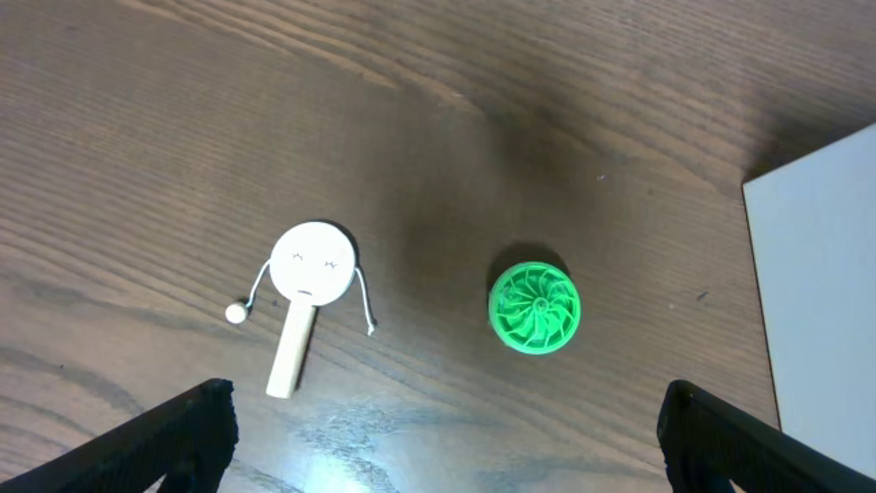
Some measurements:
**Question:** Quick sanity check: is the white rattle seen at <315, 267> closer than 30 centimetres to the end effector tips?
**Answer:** Yes.

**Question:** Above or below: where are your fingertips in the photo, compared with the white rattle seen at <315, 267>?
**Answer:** Below.

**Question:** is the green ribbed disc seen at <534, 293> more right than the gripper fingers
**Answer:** Yes.

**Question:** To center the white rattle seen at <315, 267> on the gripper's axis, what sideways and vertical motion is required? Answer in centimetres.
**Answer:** Left: 7.4 centimetres, down: 5.5 centimetres.

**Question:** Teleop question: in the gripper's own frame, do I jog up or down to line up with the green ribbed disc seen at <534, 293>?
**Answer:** Down.

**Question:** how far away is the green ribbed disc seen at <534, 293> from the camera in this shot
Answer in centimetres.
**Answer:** 24.9 centimetres.

